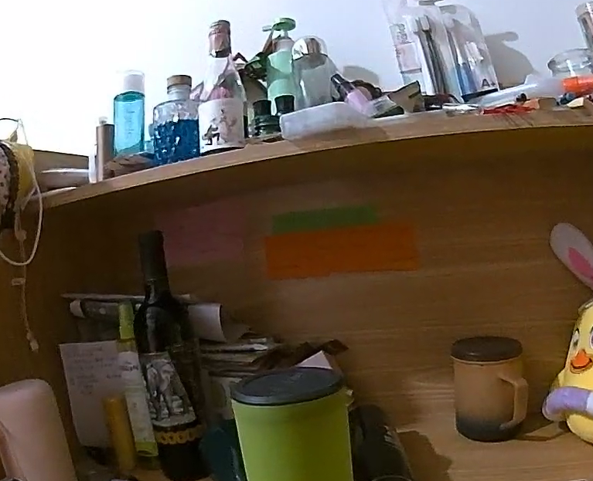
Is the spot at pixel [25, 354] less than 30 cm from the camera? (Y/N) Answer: N
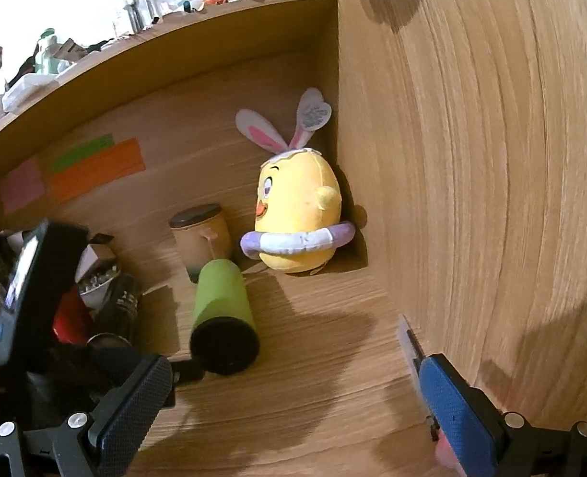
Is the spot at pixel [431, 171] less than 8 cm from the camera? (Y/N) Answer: N
